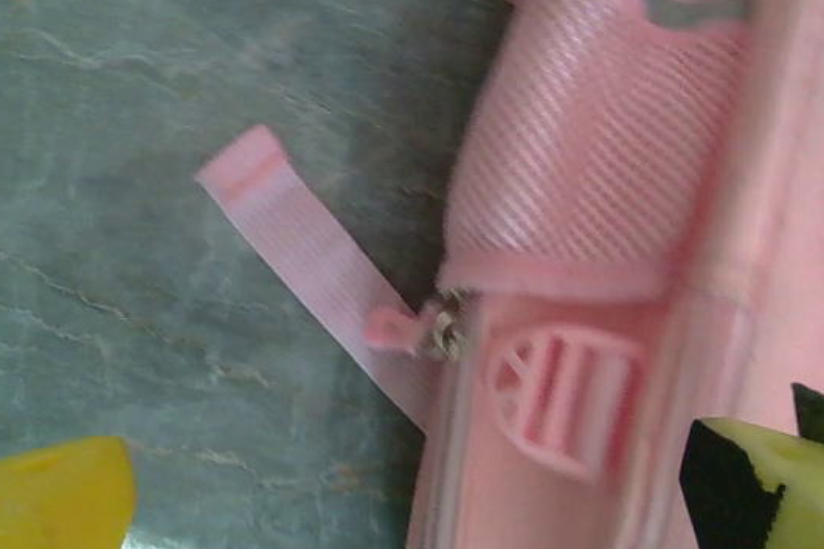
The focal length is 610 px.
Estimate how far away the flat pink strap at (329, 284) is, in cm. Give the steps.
Physical size ≈ 2.6 cm
Endpoints: (304, 306), (366, 255)
Size in pixels = √((366 - 304)² + (306 - 255)²) = 80 px
Distance = focal length · physical size / size in pixels = 610 · 2.6 / 80 = 19.8 cm
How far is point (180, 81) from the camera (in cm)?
18.1
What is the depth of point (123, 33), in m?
0.174
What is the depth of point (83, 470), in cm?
8.2
